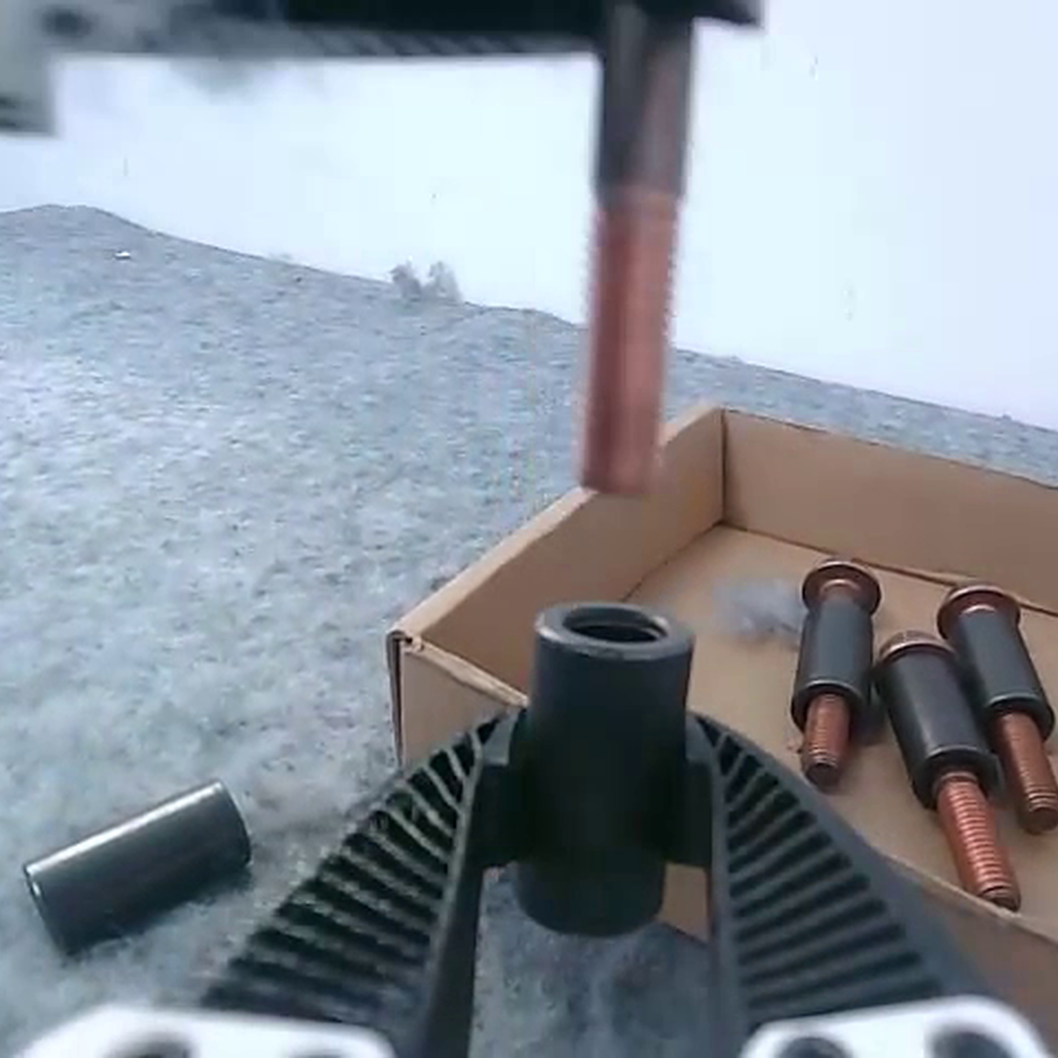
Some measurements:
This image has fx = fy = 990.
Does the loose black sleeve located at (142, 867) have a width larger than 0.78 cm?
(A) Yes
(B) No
(A)
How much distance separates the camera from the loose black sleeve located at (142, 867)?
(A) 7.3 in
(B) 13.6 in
(A)
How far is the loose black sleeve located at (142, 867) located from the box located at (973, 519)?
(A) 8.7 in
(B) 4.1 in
(A)
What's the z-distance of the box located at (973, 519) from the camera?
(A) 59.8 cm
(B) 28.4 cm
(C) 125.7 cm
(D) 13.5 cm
(B)
